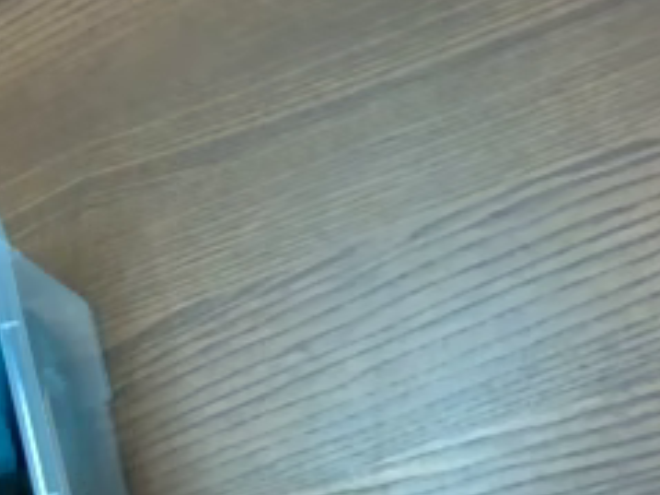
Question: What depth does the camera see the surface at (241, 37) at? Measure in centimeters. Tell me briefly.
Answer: The camera sees the surface at (241, 37) at a depth of 56.5 cm.

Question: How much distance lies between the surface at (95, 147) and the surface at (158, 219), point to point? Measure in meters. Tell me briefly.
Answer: The Euclidean distance from the surface at (95, 147) to the surface at (158, 219) measures 0.068 m.

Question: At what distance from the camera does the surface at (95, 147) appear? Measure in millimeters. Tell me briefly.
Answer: Along the camera's viewing axis, the surface at (95, 147) is 567 mm out.

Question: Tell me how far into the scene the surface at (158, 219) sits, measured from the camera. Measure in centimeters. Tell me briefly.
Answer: The range from the camera to the surface at (158, 219) is 54.5 cm.

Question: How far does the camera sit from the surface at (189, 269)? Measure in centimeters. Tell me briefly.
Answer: Seen from the camera, the surface at (189, 269) lies at a depth of 53.3 cm.

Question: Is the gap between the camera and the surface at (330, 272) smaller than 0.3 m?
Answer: No

